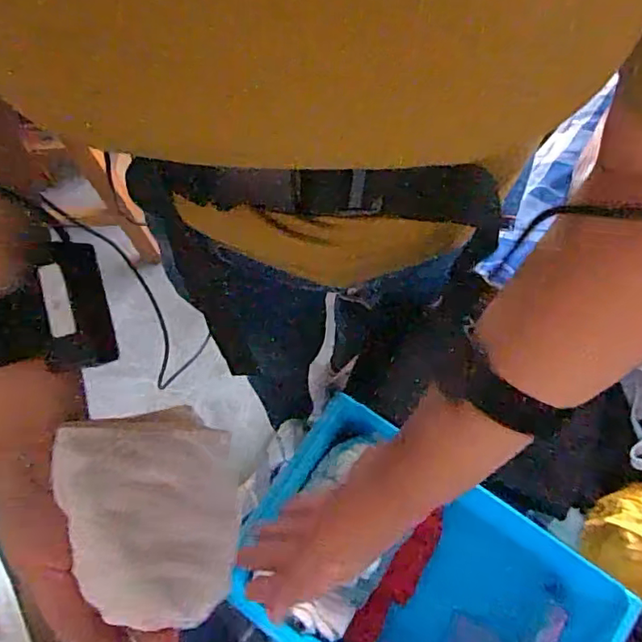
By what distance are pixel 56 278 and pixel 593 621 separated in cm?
44.8

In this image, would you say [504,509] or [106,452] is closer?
[106,452]

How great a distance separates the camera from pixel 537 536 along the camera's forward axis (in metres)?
0.480

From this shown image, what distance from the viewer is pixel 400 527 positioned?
0.324 metres

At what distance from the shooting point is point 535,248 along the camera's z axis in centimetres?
30.3

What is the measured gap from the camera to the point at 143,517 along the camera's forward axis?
285 mm

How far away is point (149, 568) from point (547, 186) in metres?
0.284

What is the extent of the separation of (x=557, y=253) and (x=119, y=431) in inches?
9.89

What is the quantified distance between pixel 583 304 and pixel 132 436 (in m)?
0.246

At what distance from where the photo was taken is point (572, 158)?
11.34 inches

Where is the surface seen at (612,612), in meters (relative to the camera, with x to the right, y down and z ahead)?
(0.215, 0.215, 0.420)

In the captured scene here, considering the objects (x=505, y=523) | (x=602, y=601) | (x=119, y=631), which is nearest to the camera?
(x=119, y=631)

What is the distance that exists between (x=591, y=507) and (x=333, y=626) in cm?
27.7

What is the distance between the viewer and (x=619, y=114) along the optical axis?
27.0cm

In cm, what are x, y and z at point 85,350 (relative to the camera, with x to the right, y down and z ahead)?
(-12.4, 1.6, 29.0)

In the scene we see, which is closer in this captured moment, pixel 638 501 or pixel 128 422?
pixel 128 422

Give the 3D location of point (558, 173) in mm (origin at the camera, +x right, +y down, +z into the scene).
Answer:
(125, -78, 294)

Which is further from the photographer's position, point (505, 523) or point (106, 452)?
point (505, 523)

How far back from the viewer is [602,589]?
0.433 metres

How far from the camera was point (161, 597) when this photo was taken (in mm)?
274

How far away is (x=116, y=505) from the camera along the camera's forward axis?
0.921 ft

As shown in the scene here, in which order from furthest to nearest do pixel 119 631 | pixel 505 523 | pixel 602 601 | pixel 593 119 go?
pixel 505 523
pixel 602 601
pixel 119 631
pixel 593 119
